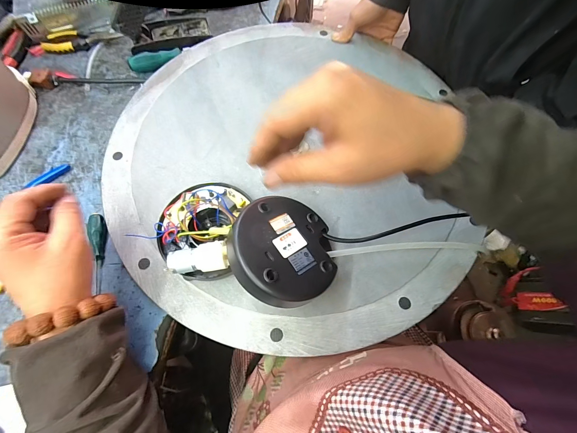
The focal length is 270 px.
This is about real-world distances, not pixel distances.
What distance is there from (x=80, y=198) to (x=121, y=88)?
0.790 ft

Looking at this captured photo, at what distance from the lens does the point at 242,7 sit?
0.627m

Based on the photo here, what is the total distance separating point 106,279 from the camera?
0.391 m

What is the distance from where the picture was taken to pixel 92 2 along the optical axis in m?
0.595

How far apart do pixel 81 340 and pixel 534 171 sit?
406mm

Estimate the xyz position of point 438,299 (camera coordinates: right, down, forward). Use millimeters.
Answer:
(201, 111, 365)

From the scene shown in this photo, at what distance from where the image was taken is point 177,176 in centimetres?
43.1

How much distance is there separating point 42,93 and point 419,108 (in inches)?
27.28

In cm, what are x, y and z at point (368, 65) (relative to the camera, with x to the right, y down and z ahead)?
(15.4, -29.1, 52.6)

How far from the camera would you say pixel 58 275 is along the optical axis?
258mm

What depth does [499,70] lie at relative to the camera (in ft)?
1.108

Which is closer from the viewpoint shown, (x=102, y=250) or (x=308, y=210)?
(x=308, y=210)

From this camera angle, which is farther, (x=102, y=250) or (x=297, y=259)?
(x=102, y=250)

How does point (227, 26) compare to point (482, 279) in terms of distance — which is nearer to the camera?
point (227, 26)

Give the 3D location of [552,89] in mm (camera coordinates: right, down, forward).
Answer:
(306, -147, 317)

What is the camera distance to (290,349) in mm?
340

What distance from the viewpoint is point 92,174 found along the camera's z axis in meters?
0.461

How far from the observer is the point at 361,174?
0.189 metres

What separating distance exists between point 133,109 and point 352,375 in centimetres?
52.8

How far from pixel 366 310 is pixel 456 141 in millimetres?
245

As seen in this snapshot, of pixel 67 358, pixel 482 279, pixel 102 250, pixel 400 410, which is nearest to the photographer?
pixel 400 410

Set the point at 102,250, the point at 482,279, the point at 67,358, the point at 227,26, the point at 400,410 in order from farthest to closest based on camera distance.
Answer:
the point at 482,279
the point at 227,26
the point at 102,250
the point at 67,358
the point at 400,410

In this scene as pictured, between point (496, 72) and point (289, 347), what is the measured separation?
1.410 feet
